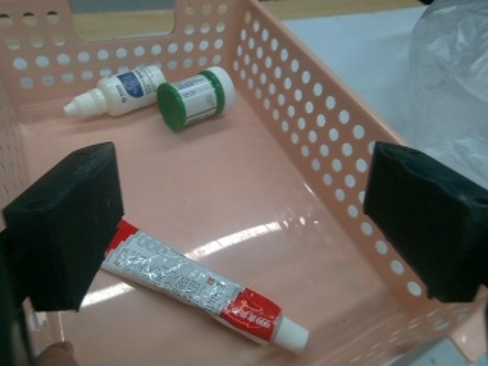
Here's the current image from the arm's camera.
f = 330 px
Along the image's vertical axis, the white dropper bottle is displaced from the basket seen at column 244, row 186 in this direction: up.
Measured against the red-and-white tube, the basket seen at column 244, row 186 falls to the right in the image.
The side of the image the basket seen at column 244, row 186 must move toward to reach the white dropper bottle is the left.
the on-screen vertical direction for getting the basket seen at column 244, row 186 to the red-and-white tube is down
